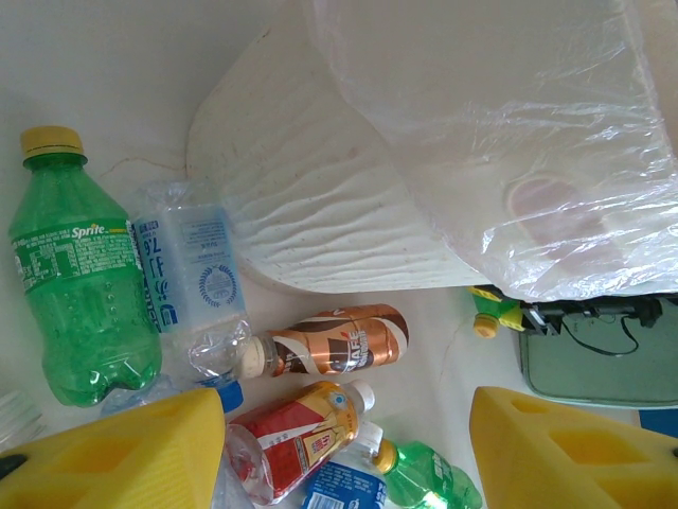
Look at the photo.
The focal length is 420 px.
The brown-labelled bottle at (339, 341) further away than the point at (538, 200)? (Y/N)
Y
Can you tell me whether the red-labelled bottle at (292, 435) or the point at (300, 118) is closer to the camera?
The point at (300, 118)
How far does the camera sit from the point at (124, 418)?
77 mm
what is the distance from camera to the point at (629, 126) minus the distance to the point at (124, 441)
55 mm
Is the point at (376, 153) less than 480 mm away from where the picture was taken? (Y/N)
Y
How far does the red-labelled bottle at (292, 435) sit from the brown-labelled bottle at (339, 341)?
84 mm
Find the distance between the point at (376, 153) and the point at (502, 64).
63 mm
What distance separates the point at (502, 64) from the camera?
149 mm
